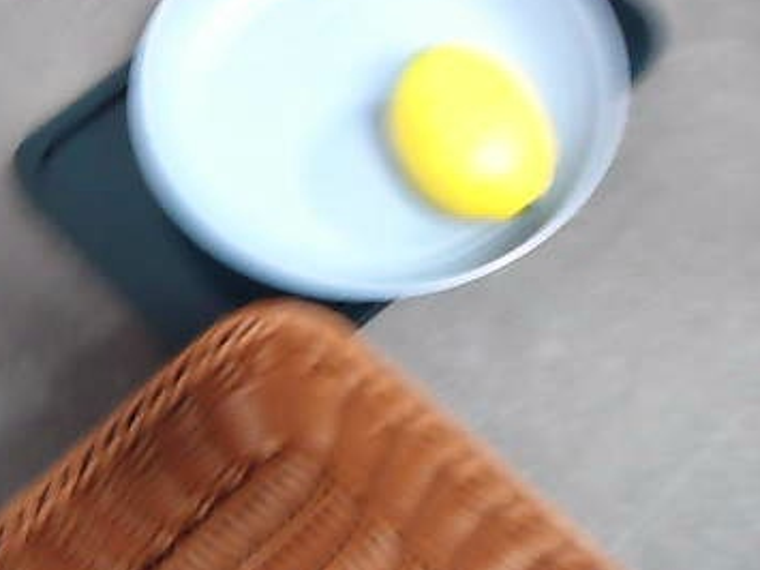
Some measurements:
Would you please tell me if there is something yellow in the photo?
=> Yes, there is.
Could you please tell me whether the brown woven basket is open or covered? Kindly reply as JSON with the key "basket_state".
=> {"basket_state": "open"}
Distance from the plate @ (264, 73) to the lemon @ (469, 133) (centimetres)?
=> 11.7 cm
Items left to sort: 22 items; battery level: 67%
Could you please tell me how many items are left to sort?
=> There are 22 items left to sort.
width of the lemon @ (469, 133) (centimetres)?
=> 6.0 cm
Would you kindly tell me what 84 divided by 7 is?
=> 84 divided by 7 is 12.
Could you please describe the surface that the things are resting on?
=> They are on a plain grey surface.
